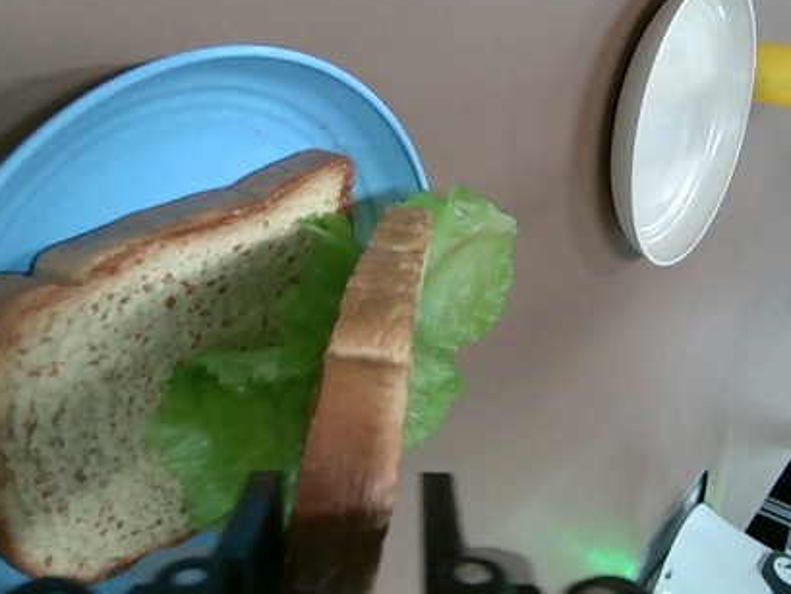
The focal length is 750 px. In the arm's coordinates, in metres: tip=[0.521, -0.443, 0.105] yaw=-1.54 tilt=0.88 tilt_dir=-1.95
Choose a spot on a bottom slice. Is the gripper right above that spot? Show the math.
Bottom slice: at (105, 378)
Where the gripper would land: (129, 362)
Gap right in the image ~ -0.007 m
Gap up in the image ~ -0.003 m
Image right, in the arm's axes = (cos(yaw), sin(yaw)) = (cos(-1.54), sin(-1.54)) = (0.031, -1.000)
Image up, in the arm's axes = (-sin(yaw), cos(yaw)) = (1.000, 0.031)
Move = gap right * image right + gap up * image up = -0.007 * (0.031, -1.000) + (-0.003) * (1.000, 0.031) = (-0.003, 0.007) m
Goal = tip + move = (0.521, -0.443) + (-0.003, 0.007) = (0.518, -0.436) m
Length of the move = sqrt((-0.003)**2 + 0.007**2) = 0.008 m
Lined up (within 0.02 m)? 0.008 < 0.02, so yes
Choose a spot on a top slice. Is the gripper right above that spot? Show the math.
Top slice: at (364, 360)
Where the gripper would land: (129, 362)
Gap right in the image ~ 0.011 m
Gap up in the image ~ 0.032 m
Image right, in the arm's axes = (cos(yaw), sin(yaw)) = (cos(-1.54), sin(-1.54)) = (0.031, -1.000)
Image up, in the arm's axes = (-sin(yaw), cos(yaw)) = (1.000, 0.031)
Move = gap right * image right + gap up * image up = 0.011 * (0.031, -1.000) + 0.032 * (1.000, 0.031) = (0.032, -0.010) m
Goal = tip + move = (0.521, -0.443) + (0.032, -0.010) = (0.553, -0.453) m
Length of the move = sqrt(0.032**2 + (-0.010)**2) = 0.034 m
Lined up (within 0.02 m)? 0.034 >= 0.02, so no
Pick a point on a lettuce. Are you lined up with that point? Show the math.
Lettuce: at (451, 262)
Where the gripper would land: (129, 362)
Gap right in the image ~ 0.107 m
Gap up in the image ~ 0.006 m
Image right, in the arm's axes = (cos(yaw), sin(yaw)) = (cos(-1.54), sin(-1.54)) = (0.031, -1.000)
Image up, in the arm's axes = (-sin(yaw), cos(yaw)) = (1.000, 0.031)
Move = gap right * image right + gap up * image up = 0.107 * (0.031, -1.000) + 0.006 * (1.000, 0.031) = (0.009, -0.107) m
Goal = tip + move = (0.521, -0.443) + (0.009, -0.107) = (0.530, -0.550) m
Length of the move = sqrt(0.009**2 + (-0.107)**2) = 0.107 m
Lined up (within 0.02 m)? 0.107 >= 0.02, so no
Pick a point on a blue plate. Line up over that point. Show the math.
Blue plate: at (163, 107)
Where the gripper would land: (129, 362)
Gap right in the image ~ 0.032 m
Gap up in the image ~ 0.068 m
Image right, in the arm's axes = (cos(yaw), sin(yaw)) = (cos(-1.54), sin(-1.54)) = (0.031, -1.000)
Image up, in the arm's axes = (-sin(yaw), cos(yaw)) = (1.000, 0.031)
Move = gap right * image right + gap up * image up = 0.032 * (0.031, -1.000) + 0.068 * (1.000, 0.031) = (0.069, -0.030) m
Goal = tip + move = (0.521, -0.443) + (0.069, -0.030) = (0.590, -0.473) m
Length of the move = sqrt(0.069**2 + (-0.030)**2) = 0.075 m
Already lined up (within 0.02 m)? 0.075 >= 0.02, so no
